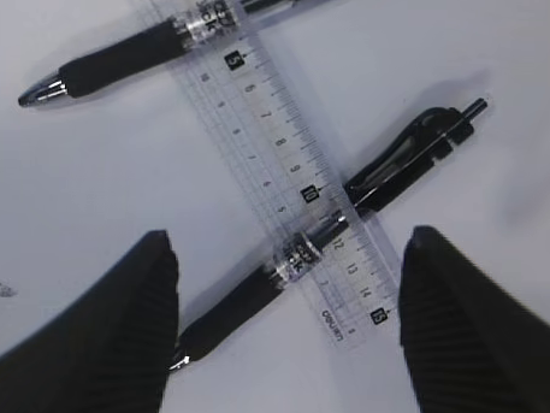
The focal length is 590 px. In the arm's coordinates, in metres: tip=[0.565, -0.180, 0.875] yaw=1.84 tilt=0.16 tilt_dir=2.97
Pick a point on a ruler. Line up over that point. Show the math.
Ruler: pixel (254, 113)
Spot straight below the gripper: (267, 139)
Offset right in the picture ≈ -0.004 m
Offset up in the picture ≈ 0.008 m
Picture right, in the arm's axes = (cos(yaw), sin(yaw)) = (cos(1.84), sin(1.84)) = (-0.266, 0.964)
Picture up, in the arm's axes = (-sin(yaw), cos(yaw)) = (-0.964, -0.266)
Move = offset right · picture right + offset up · picture up = -0.004 · (-0.266, 0.964) + 0.008 · (-0.964, -0.266) = (-0.007, -0.006) m
New position = tip + move = (0.565, -0.180) + (-0.007, -0.006) = (0.558, -0.186) m
Length of the move = √((-0.007)² + (-0.006)²) = 0.009 m
Lined up before moving (within 0.02 m)? 0.009 < 0.02, so yes
